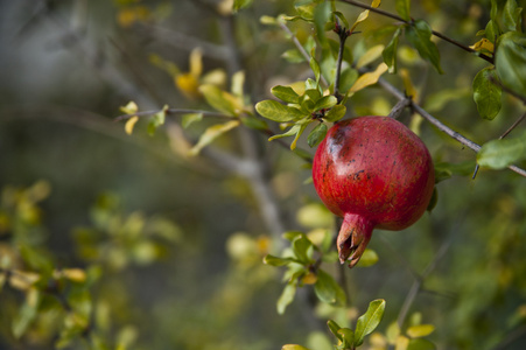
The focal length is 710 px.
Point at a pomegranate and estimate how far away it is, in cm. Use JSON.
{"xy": [372, 179], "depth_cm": 44.3}
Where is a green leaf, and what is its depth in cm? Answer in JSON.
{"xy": [486, 93], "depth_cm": 47.5}
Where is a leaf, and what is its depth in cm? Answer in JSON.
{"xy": [212, 135], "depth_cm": 59.0}
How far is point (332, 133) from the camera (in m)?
0.47
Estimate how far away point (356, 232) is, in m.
0.46
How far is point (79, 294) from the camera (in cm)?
67.4
